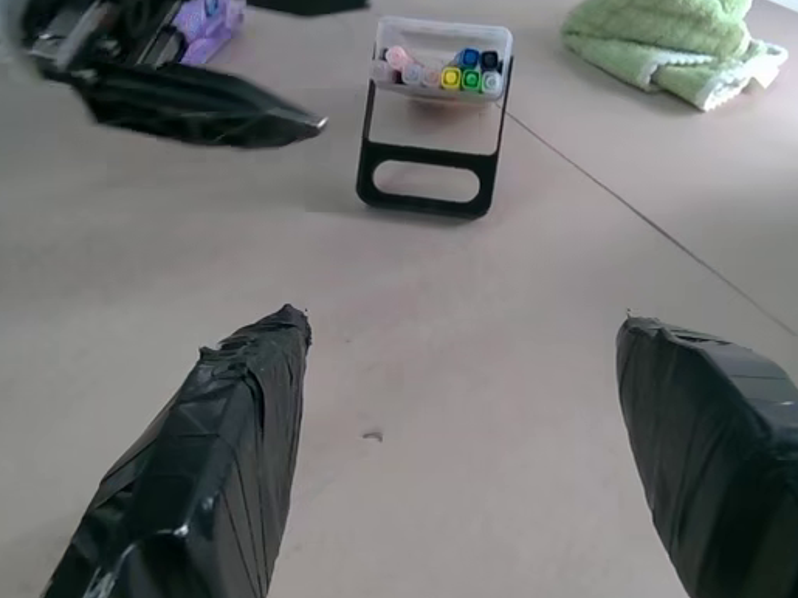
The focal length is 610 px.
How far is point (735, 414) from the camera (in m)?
0.067
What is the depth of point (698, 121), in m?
0.424
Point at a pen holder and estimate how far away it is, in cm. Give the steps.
Location: (471, 58)
Edge pixels: (422, 211), (447, 24)
Size in pixels = sqrt((447 - 422)^2 + (211 - 24)^2) = 189 px
True size ≈ 9.2 cm
Depth = focal length * true size / size in pixels = 610 * 9.2 / 189 = 29.7 cm
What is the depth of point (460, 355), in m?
0.267
